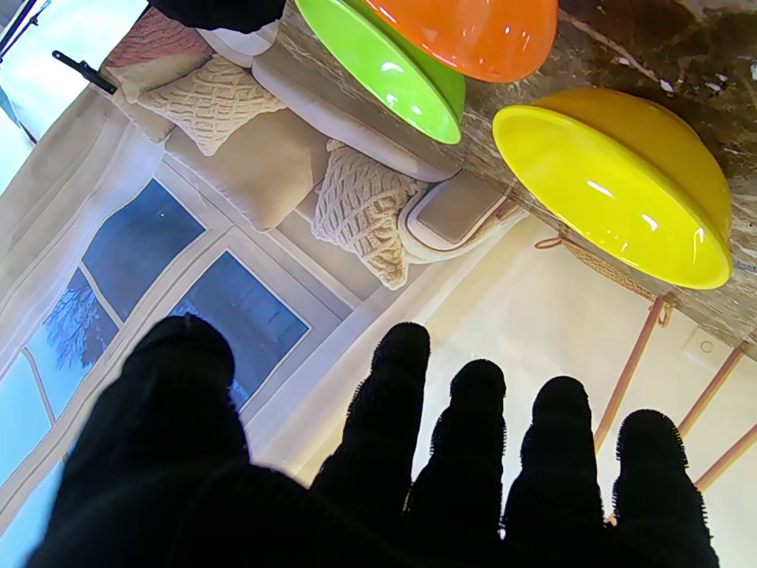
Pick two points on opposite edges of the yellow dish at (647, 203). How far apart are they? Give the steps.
Physical size ≈ 10.7 cm
Opposite edges: (527, 106), (728, 243)
Size in the image = √((728 − 527)² + (243 − 106)²) = 243 px
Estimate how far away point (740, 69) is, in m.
0.16
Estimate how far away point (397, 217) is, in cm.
65.1
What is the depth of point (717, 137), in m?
0.20
